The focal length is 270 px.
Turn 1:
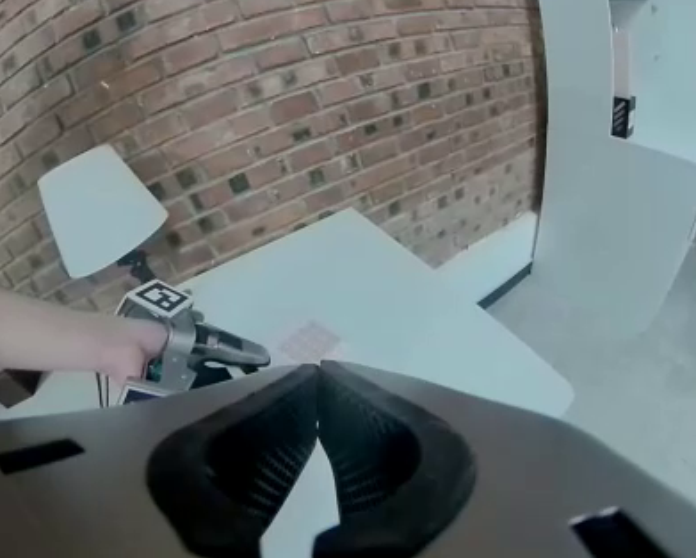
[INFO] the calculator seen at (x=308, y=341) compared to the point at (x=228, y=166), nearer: The calculator seen at (x=308, y=341).
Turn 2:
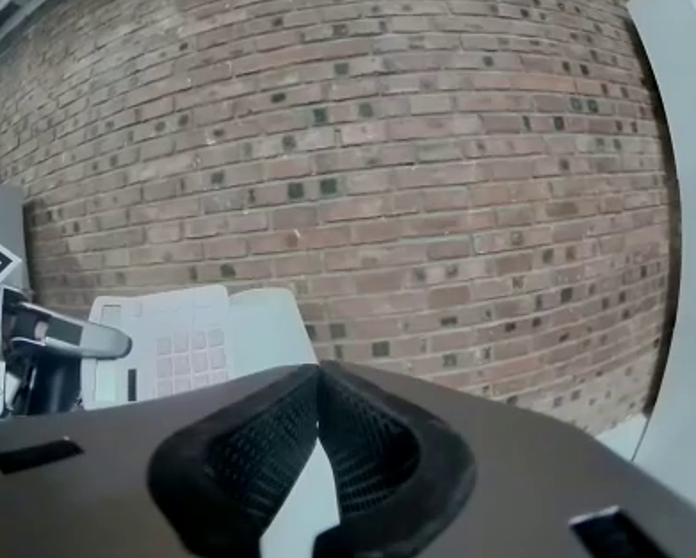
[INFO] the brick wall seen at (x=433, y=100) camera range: 55.9cm.
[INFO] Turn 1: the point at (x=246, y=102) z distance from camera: 45.6cm.
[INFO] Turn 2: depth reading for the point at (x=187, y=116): 55.3cm.
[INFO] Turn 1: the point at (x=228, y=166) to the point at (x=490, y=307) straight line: 125.8cm.
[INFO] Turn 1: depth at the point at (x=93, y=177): 28.9cm.
